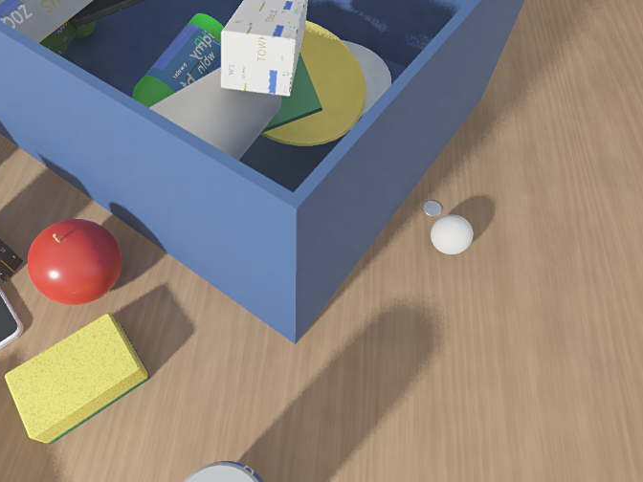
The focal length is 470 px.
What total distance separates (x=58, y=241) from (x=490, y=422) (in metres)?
0.40

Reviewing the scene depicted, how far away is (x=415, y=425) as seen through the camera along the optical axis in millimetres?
406

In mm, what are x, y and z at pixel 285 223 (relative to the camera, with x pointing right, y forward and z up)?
(-21, 267, 10)

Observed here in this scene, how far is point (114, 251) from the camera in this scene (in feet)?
1.38

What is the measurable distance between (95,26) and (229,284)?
1.522 ft

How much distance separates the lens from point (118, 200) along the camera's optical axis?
445mm

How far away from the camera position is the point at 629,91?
0.63m

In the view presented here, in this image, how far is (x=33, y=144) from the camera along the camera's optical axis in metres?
0.49

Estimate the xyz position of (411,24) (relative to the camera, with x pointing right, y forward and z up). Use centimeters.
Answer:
(10.8, 58.5, 26.5)

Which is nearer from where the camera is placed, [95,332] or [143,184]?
[143,184]

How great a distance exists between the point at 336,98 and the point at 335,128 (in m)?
0.05

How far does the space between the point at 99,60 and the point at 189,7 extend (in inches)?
6.40

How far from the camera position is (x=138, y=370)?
0.38 m

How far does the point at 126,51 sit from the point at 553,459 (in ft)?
2.22

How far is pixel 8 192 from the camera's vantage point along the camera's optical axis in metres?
0.51

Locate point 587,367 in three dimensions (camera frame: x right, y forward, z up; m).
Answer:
(0.236, 0.441, -0.113)

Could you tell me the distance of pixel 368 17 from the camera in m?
0.61

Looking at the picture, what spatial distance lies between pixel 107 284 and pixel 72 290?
0.03m

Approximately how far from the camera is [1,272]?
1.440 feet
